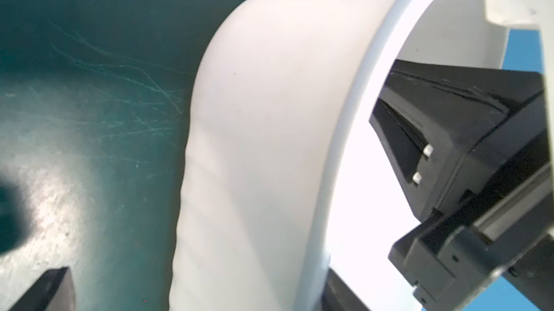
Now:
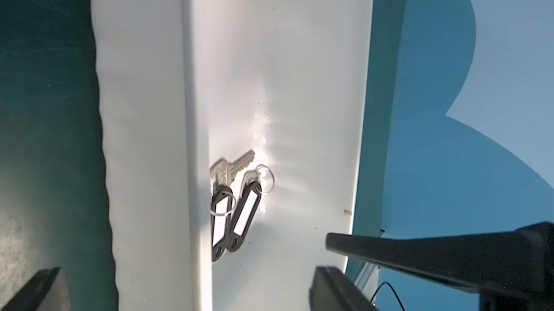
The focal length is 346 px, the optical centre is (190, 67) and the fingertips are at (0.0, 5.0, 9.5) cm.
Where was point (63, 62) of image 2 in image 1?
[155, 142]
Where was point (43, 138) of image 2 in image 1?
[121, 217]
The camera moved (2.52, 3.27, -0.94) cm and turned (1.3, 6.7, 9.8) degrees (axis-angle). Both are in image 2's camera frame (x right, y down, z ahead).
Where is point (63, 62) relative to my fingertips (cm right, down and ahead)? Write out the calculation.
In image 1: (155, 142)
Lens distortion: small
Corrected for the turn = (155, 142) rotated by (-1.3, -6.7, -9.8) degrees = (128, 160)
Shift in y = 160 - 62 = 98 px
Pixels from centre = 160 - 67 = 93 px
Depth = (focal length × move down - pixels from centre × move ahead) / shift = (346 × 3.27 - 93 × (-0.94)) / 98 = (1131.42 - (-87.42)) / 98 = 1218.84 / 98 = 12.4 cm
Right of the camera = (x - centre x) × depth / focal length = (63 - 190) × 12.4 / 346 = -4.6 cm
Down from the camera = (y - centre y) × depth / focal length = (62 - 67) × 12.4 / 346 = -0.2 cm
Offset = (right, down, depth) - fingertips = (-4.6, -0.2, 12.4) - (0.0, 5.0, 9.5) = (-4.6, -5.2, 2.9) cm
Between the fingers? no
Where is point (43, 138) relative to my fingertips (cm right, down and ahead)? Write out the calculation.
In image 1: (121, 217)
Lens distortion: small
Corrected for the turn = (121, 217) rotated by (-1.3, -6.7, -9.8) degrees = (106, 244)
Shift in y = 244 - 138 = 106 px
Pixels from centre = 244 - 67 = 177 px
Depth = (focal length × move down - pixels from centre × move ahead) / shift = (346 × 3.27 - 177 × (-0.94)) / 106 = (1131.42 - (-166.38)) / 106 = 1297.8 / 106 = 12.2 cm
Right of the camera = (x - centre x) × depth / focal length = (43 - 190) × 12.2 / 346 = -5.2 cm
Down from the camera = (y - centre y) × depth / focal length = (138 - 67) × 12.2 / 346 = 2.5 cm
Offset = (right, down, depth) - fingertips = (-5.2, 2.5, 12.2) - (0.0, 5.0, 9.5) = (-5.2, -2.5, 2.7) cm
Between the fingers? no
